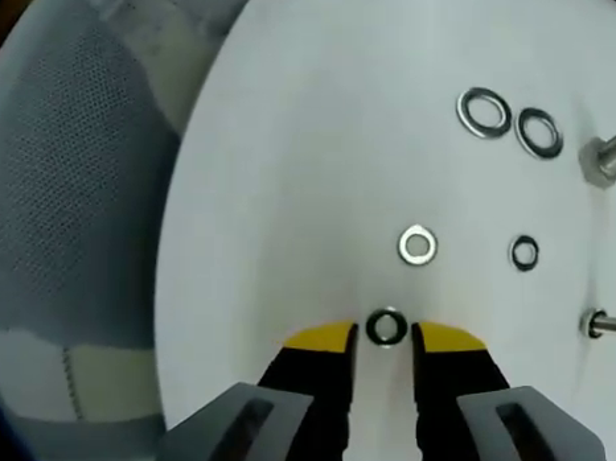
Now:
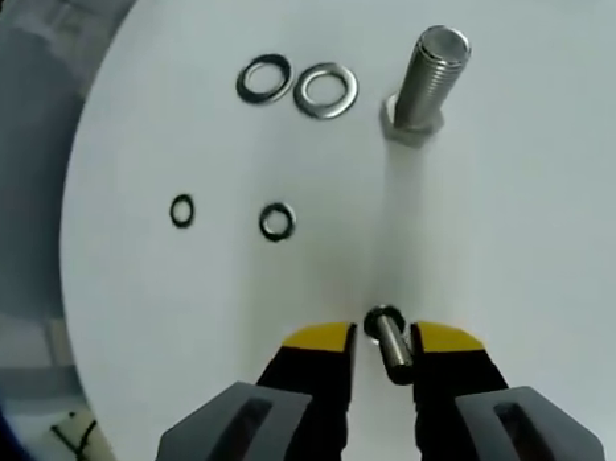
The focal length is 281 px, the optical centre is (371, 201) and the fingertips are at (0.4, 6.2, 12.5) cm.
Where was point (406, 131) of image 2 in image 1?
[601, 175]
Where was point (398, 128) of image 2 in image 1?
[599, 173]
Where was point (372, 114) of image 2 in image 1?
[572, 158]
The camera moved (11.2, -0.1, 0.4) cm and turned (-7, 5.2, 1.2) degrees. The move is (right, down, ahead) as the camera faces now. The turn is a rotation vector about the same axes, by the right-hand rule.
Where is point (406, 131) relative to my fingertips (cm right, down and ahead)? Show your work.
In image 1: (601, 175)
Lens distortion: too large to triangulate
Depth by eye: about 13.5 cm
Right of the camera = (x - centre x) * depth / focal length = (406 - 371) * 13.5 / 281 = 1.7 cm
Down from the camera = (y - centre y) * depth / focal length = (131 - 201) * 13.5 / 281 = -3.4 cm
Offset = (right, down, depth) - fingertips = (1.7, -3.4, 13.5) - (0.4, 6.2, 12.5) = (1.3, -9.6, 1.0) cm
Would the fingertips close on that exact spot? no
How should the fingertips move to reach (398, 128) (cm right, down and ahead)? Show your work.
In image 1: (599, 173)
Lens distortion: too large to triangulate
Depth by eye: about 13.7 cm
Right of the camera = (x - centre x) * depth / focal length = (398 - 371) * 13.7 / 281 = 1.3 cm
Down from the camera = (y - centre y) * depth / focal length = (128 - 201) * 13.7 / 281 = -3.6 cm
Offset = (right, down, depth) - fingertips = (1.3, -3.6, 13.7) - (0.4, 6.2, 12.5) = (0.9, -9.8, 1.2) cm
Would the fingertips close on that exact spot? no
